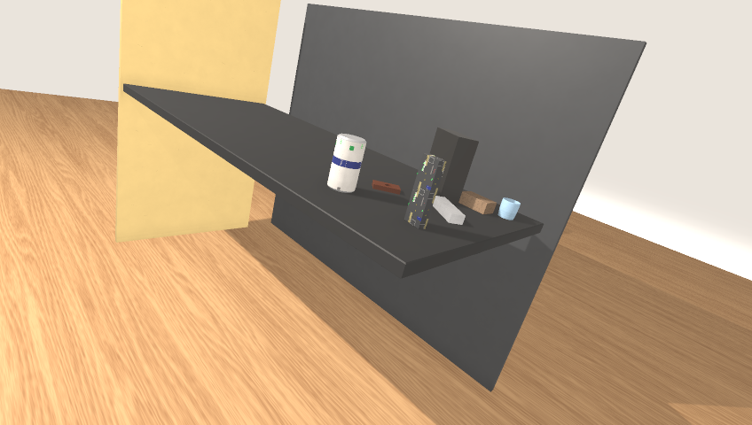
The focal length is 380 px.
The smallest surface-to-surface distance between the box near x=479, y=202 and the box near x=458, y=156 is 1.6 centimeters.
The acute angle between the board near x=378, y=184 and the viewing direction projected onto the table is 81°.
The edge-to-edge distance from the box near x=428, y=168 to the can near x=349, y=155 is 14.9 centimeters.
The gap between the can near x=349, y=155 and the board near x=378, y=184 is 6.4 centimeters.
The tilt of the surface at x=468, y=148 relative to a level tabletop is 90°.
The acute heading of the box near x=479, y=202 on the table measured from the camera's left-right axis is 48°.
